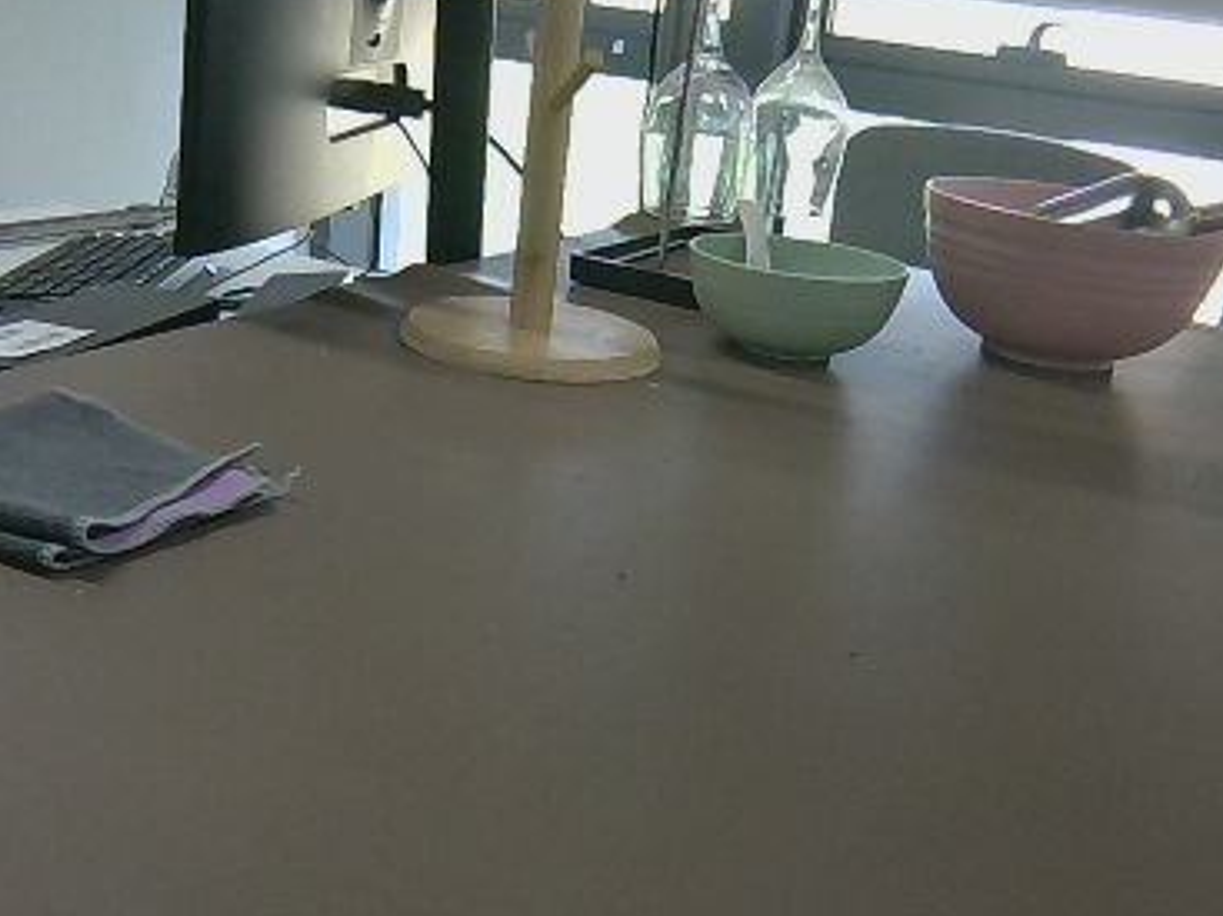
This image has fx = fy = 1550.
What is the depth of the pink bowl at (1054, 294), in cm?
93.7
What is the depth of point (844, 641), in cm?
54.8
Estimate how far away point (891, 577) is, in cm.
61.3
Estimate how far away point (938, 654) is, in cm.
54.8
